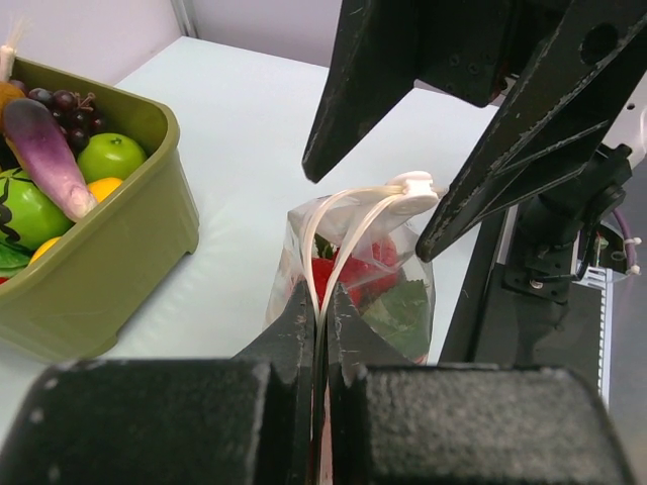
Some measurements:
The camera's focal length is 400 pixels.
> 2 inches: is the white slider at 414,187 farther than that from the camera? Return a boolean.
true
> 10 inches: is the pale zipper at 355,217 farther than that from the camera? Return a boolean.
false
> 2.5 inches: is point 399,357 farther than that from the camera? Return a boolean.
true
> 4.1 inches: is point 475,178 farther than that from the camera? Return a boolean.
true
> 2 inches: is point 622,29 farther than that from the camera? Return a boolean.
true
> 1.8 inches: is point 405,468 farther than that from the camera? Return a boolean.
false
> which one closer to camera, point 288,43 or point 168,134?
point 168,134
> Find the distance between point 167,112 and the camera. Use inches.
approx. 15.9 inches
